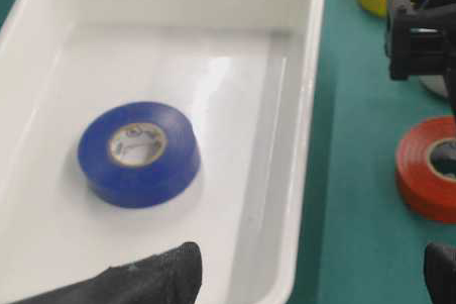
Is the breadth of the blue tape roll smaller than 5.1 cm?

No

